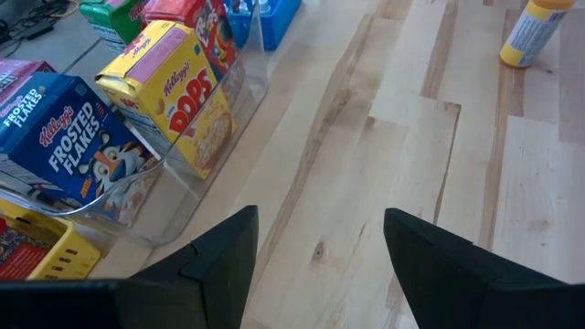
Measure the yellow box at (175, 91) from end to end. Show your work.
Actual size ≈ 12.2 cm
Edges: (132, 43), (223, 146)
Size in the image = √((223 − 132)² + (146 − 43)²) = 137 px
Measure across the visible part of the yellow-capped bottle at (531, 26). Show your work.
Actual size ≈ 3.5 cm
Edges: (519, 17), (548, 38)
Size in the image = √((548 − 519)² + (38 − 17)²) = 36 px
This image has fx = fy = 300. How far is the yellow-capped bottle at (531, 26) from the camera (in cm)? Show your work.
Depth = focal length × actual size ÷ size in the image = 300 × 3.5 ÷ 36 = 29.2 cm
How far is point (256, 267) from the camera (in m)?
0.249
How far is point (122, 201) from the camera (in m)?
0.262
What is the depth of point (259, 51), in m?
0.337
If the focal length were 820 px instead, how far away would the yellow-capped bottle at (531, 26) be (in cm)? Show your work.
Depth = focal length × actual size ÷ size in the image = 820 × 3.5 ÷ 36 = 79.7 cm
